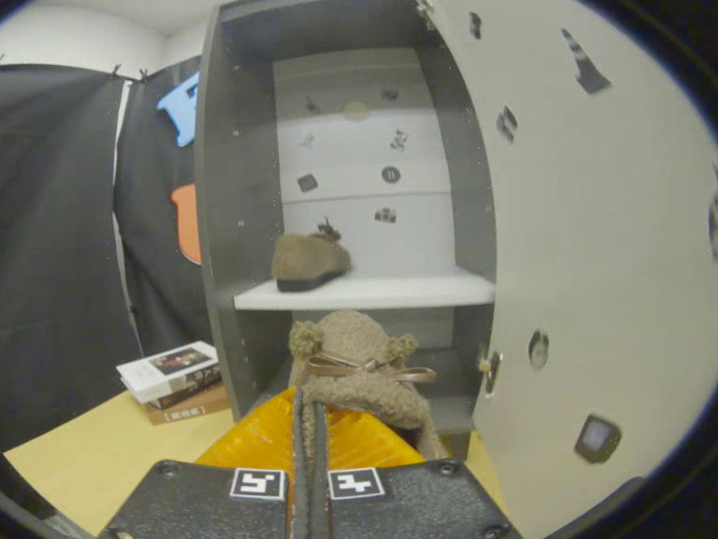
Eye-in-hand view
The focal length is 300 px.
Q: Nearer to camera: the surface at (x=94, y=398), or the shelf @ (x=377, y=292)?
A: The shelf @ (x=377, y=292).
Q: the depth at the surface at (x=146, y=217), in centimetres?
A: Approx. 81.1cm.
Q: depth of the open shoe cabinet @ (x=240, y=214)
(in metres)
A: Approx. 0.400m.
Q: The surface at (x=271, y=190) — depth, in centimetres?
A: Approx. 51.7cm.
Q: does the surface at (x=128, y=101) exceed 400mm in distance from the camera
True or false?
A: True.
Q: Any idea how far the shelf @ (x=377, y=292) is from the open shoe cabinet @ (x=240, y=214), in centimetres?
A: Approx. 23.4cm.
